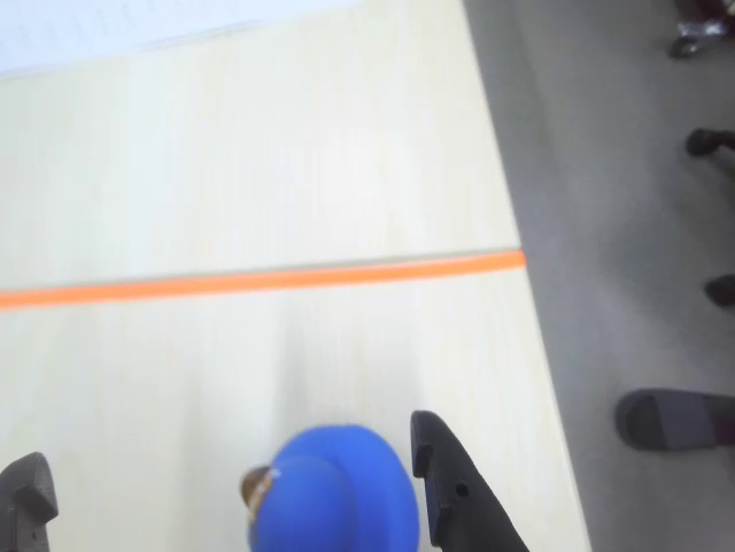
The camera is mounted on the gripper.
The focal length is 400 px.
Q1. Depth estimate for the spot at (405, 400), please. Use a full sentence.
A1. From the lens, the spot at (405, 400) is about 18.6 cm away.

